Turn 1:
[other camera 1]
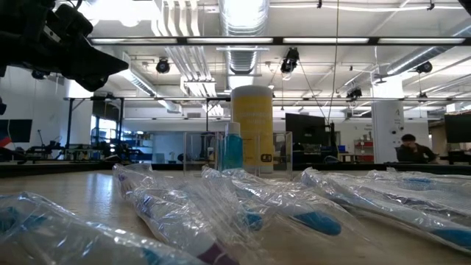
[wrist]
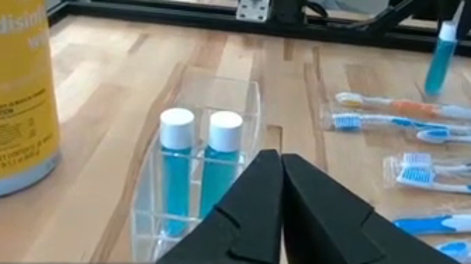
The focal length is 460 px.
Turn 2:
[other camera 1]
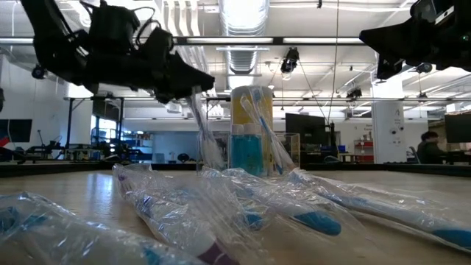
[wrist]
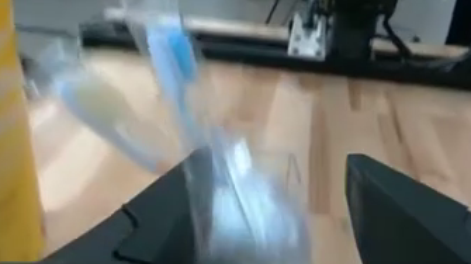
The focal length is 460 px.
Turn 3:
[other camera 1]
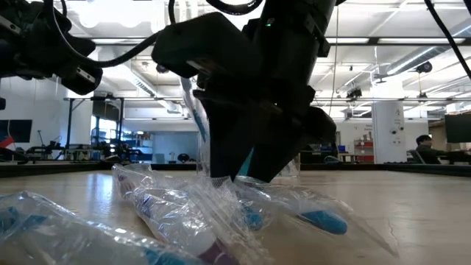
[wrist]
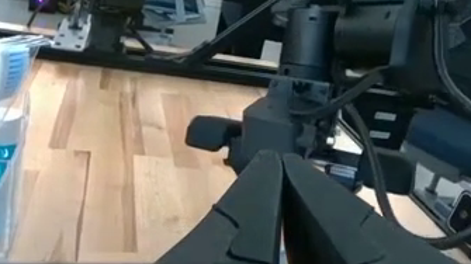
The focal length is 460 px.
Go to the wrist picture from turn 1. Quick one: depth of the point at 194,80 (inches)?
18.8 inches or so.

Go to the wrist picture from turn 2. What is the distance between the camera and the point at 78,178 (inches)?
Estimated at 15.3 inches.

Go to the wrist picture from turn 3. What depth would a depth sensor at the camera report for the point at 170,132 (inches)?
Depth: 19.2 inches.

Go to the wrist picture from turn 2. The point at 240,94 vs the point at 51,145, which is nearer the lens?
The point at 51,145 is nearer.

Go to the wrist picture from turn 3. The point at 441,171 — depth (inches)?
Looks like 51.2 inches.

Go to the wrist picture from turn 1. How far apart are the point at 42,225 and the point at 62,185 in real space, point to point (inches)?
I get 1.5 inches.

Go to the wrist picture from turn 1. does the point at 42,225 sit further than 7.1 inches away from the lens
Yes

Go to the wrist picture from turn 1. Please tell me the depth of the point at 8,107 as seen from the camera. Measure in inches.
Approximately 12.2 inches.

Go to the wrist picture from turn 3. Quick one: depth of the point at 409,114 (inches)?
About 29.9 inches from the camera.

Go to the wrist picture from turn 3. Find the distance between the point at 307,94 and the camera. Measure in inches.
Its depth is about 12.1 inches.

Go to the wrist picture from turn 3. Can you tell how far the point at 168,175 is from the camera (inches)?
Maybe 16.4 inches.

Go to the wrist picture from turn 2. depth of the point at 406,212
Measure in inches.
About 3.0 inches.

